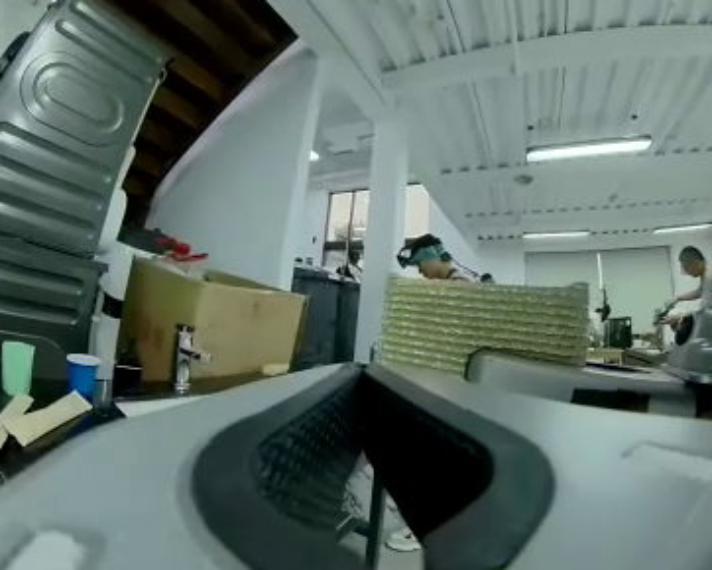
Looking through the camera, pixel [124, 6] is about 93 centimeters away.
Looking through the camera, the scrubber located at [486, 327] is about 16 centimeters away.
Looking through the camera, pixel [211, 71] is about 154 centimeters away.
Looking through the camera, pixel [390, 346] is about 18 centimeters away.
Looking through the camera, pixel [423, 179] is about 335 centimeters away.
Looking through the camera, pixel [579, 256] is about 452 centimeters away.
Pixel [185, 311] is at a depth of 85 centimeters.
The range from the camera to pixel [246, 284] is 137 centimeters.
